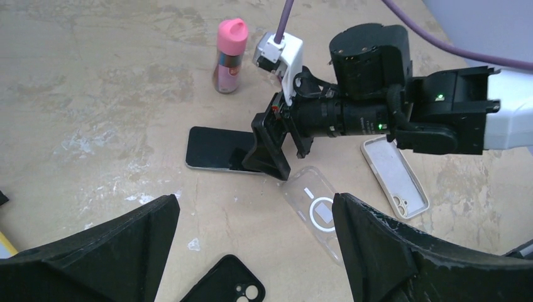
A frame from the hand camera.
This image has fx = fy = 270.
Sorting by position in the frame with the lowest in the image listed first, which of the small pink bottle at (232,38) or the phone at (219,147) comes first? the phone
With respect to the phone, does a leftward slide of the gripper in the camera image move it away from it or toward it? toward it
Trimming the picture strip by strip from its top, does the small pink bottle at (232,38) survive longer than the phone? no
